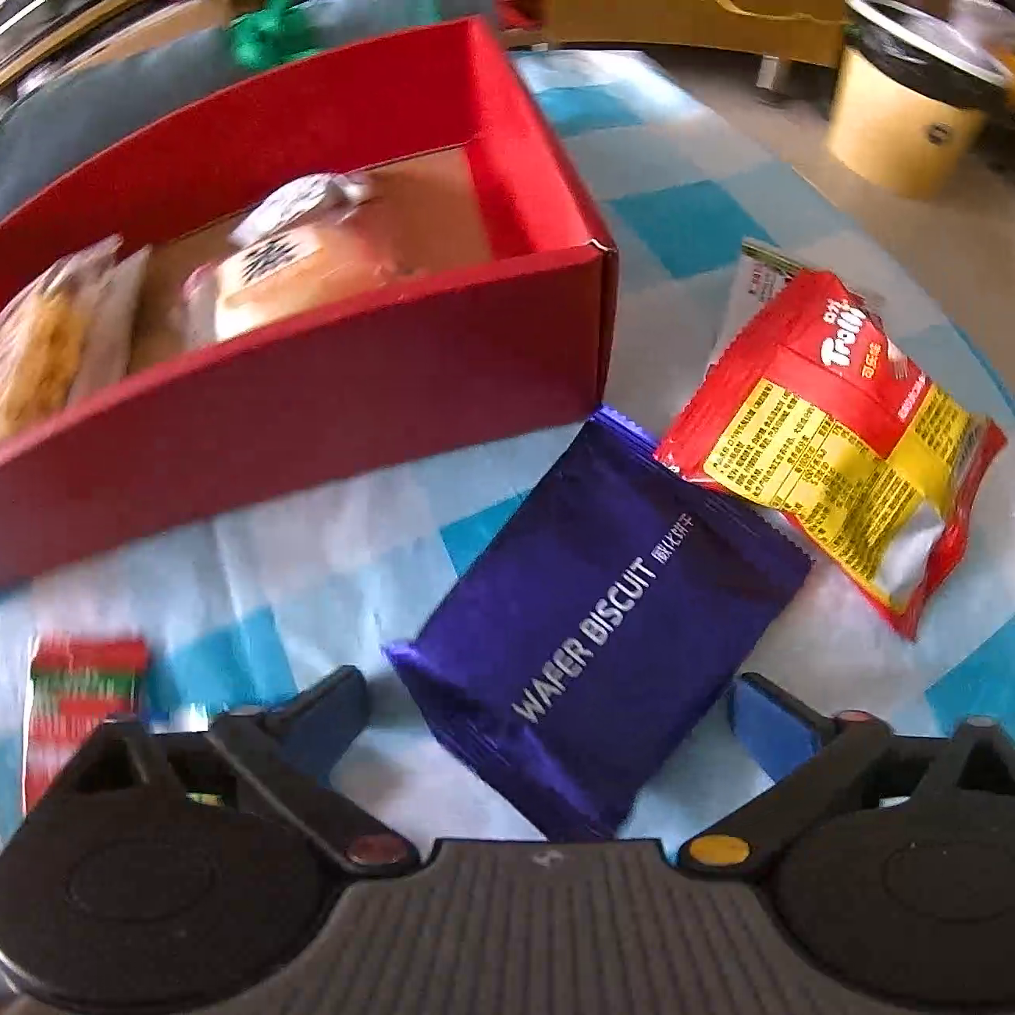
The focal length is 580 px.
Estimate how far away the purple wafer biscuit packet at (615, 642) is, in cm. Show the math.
Real span ≈ 7.0 cm
Endpoints: (494, 536), (702, 718)
Span in the image = √((702 - 494)² + (718 - 536)²) = 276 px
Distance = focal length · real span / span in the image = 580 · 7.0 / 276 = 14.7 cm
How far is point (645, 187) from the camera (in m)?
0.214
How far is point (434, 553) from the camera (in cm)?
16.2
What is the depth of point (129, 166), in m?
0.174
